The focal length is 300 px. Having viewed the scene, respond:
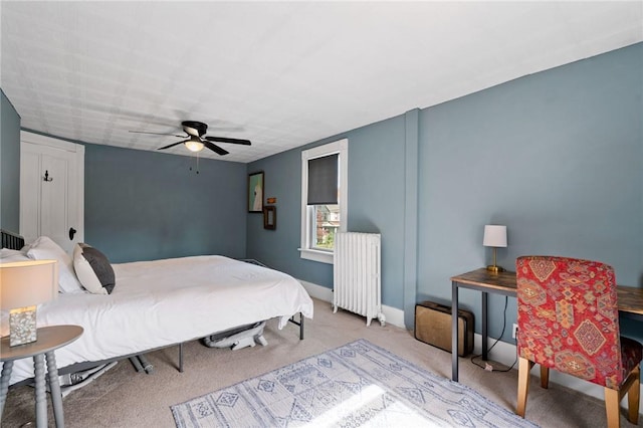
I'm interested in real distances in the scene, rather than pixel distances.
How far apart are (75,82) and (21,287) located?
1995mm

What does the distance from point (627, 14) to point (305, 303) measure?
9.85 ft

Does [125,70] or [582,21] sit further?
[125,70]

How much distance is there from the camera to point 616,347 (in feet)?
5.03

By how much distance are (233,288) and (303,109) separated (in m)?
1.97

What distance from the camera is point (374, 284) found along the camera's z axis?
11.4 ft

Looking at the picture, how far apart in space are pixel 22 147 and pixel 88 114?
1330 mm

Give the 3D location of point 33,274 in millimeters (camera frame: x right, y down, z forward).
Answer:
(-1383, 292, 1421)

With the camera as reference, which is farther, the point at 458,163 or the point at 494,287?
the point at 458,163

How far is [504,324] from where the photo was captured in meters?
2.57

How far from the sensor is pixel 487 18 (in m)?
1.72

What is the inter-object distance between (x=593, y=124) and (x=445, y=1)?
150 centimetres

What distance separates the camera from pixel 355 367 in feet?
8.14

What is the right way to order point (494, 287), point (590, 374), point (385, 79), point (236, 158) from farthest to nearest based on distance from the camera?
point (236, 158), point (385, 79), point (494, 287), point (590, 374)

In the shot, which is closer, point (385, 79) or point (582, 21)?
point (582, 21)

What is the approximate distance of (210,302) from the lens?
7.66 ft

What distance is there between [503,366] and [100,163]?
19.5ft

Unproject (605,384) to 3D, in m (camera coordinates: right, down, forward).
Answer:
(1.51, 0.91, 1.58)

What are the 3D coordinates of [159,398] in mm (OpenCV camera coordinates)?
(-1114, 1266, 2031)

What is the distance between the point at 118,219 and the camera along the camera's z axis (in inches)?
194

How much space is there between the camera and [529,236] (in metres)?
2.42

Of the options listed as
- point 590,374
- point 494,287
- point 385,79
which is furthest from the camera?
point 385,79

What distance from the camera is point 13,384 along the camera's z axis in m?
1.66
